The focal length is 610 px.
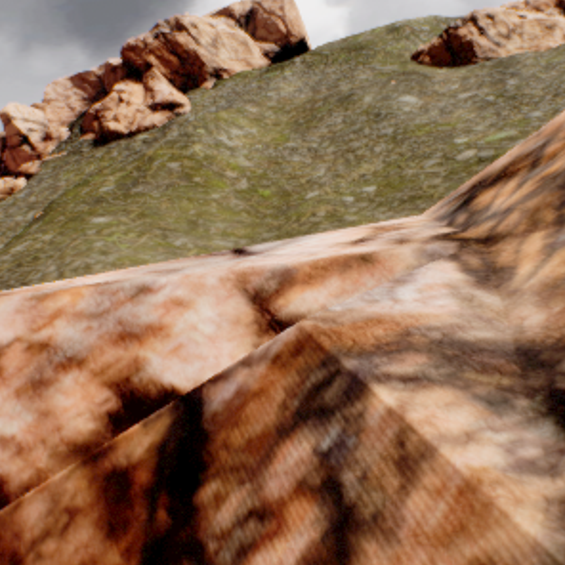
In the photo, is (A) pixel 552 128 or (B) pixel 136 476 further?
(A) pixel 552 128

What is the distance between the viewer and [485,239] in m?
4.35

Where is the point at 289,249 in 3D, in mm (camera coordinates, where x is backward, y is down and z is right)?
(-5254, -296, 66)

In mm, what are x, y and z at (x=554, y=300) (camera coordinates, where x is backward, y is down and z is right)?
(-3235, 95, 1481)

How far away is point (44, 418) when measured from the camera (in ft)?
13.9

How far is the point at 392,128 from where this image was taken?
42.7 m

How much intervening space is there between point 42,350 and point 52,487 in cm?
116

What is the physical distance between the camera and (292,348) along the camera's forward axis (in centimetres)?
325

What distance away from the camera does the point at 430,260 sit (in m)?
4.35

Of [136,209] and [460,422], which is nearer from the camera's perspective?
[460,422]

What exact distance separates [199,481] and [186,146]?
4294 cm

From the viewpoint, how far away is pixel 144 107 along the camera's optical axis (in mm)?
76022

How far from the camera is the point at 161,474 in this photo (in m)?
3.35

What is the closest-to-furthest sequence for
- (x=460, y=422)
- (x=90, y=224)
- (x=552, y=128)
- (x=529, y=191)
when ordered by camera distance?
(x=460, y=422)
(x=529, y=191)
(x=552, y=128)
(x=90, y=224)

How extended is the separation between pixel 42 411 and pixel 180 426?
1358mm

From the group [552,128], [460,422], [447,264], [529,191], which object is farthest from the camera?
[552,128]

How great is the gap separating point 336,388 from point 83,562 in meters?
1.69

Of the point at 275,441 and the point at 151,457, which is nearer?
the point at 275,441

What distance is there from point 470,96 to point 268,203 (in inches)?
826

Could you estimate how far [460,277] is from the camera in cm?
381

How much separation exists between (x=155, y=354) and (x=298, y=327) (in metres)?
1.45

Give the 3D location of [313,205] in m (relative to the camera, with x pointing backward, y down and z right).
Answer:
(-33.58, -4.33, 1.79)

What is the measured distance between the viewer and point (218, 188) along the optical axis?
37410 mm
